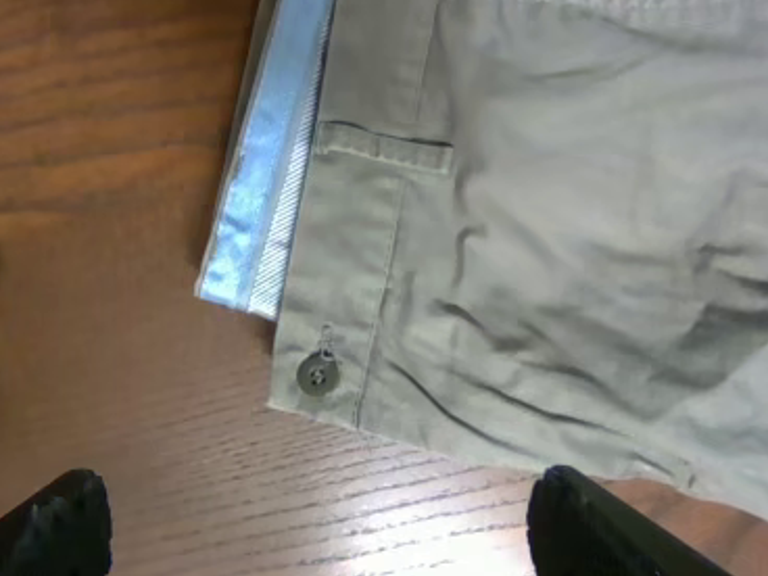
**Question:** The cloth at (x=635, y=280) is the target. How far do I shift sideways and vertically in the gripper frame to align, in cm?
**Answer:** The sideways and vertical offset from the gripper's axis to the cloth at (x=635, y=280) is 12.6 centimetres to the right and 5.3 centimetres down.

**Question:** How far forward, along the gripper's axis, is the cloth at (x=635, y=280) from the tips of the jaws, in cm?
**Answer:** About 17.1 centimetres, forward only.

